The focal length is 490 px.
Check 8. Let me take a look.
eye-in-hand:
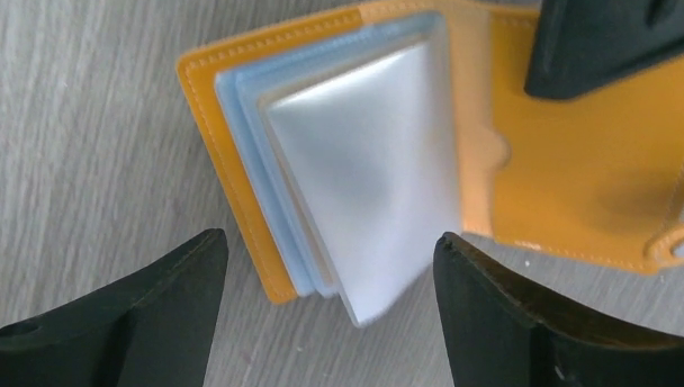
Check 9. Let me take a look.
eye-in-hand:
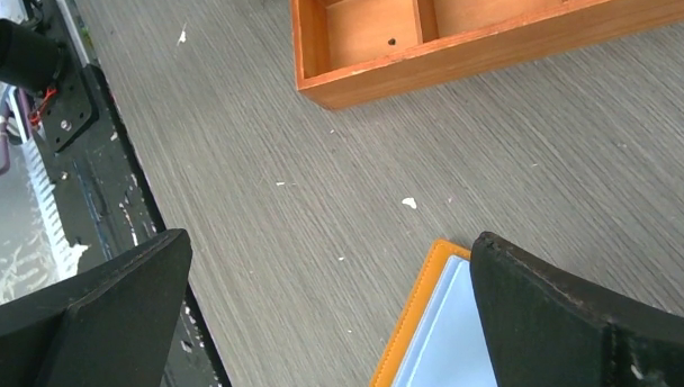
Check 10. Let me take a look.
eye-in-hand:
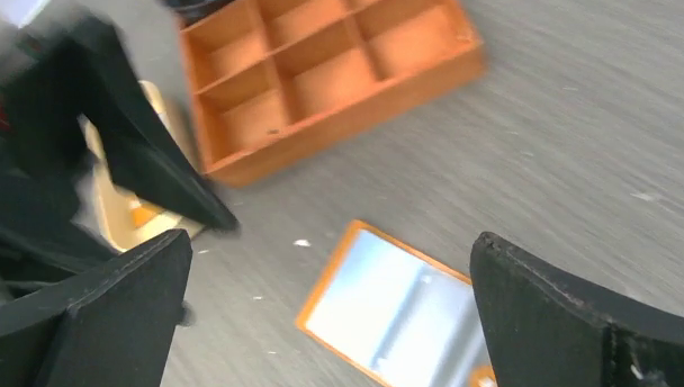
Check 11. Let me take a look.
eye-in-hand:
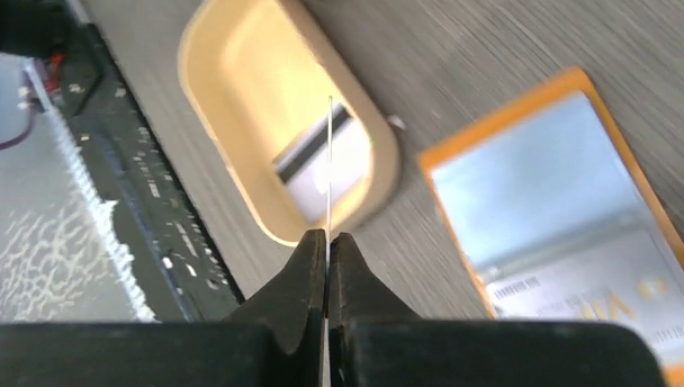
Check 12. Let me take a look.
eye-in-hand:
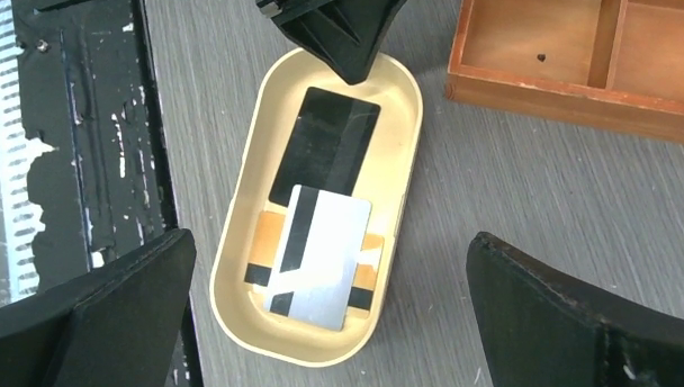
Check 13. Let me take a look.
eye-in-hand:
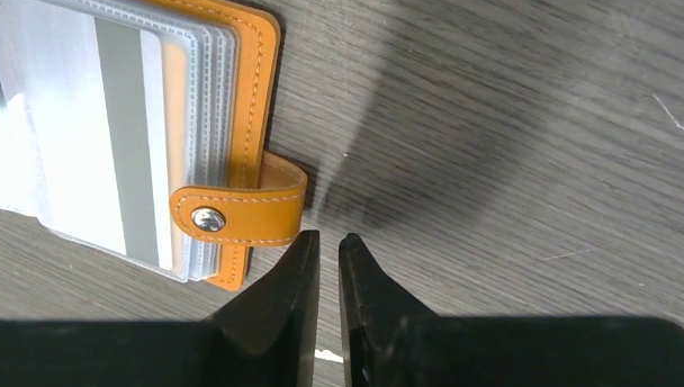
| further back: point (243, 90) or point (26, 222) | point (26, 222) |
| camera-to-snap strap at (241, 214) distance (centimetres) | 14.0 |
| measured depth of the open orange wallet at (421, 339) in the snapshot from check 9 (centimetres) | 28.9 |
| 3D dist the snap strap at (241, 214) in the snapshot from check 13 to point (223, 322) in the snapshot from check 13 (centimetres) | 6.3 |
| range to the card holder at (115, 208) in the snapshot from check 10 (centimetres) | 49.8 |
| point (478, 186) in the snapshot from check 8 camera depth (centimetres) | 17.3 |
